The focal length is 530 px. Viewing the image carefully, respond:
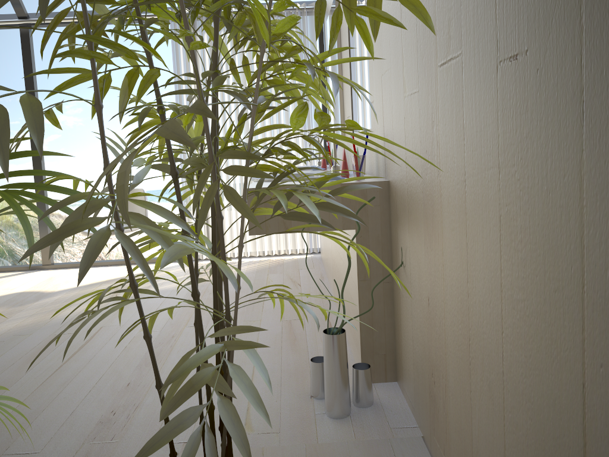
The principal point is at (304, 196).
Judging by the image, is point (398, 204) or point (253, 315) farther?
point (253, 315)

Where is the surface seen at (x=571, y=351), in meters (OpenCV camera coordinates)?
(0.37, 0.21, 0.72)

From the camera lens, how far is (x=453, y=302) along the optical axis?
125 centimetres

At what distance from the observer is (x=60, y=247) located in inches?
542

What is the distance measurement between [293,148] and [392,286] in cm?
129

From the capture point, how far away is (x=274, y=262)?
433cm

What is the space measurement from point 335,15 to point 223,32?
3804mm

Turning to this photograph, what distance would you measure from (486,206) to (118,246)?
14.5m

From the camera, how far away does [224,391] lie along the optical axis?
2.25 feet

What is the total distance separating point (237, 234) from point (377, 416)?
2.83m

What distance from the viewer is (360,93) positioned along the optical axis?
8.54 ft

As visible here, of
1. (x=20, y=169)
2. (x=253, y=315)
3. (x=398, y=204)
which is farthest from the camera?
(x=20, y=169)

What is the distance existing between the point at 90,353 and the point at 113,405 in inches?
24.5

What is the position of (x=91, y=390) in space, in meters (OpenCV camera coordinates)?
(-0.84, 0.77, 2.09)

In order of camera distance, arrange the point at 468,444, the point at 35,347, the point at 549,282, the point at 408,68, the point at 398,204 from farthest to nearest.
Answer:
1. the point at 35,347
2. the point at 398,204
3. the point at 408,68
4. the point at 468,444
5. the point at 549,282

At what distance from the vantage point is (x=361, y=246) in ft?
2.85

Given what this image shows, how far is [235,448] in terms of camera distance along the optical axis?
1623 millimetres

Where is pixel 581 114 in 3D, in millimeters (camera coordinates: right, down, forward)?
(352, -105, 669)

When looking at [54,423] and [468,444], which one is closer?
[468,444]

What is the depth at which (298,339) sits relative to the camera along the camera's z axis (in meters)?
2.53

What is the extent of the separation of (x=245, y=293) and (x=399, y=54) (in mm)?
2171

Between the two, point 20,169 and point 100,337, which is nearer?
point 100,337

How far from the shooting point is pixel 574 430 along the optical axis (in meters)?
0.73
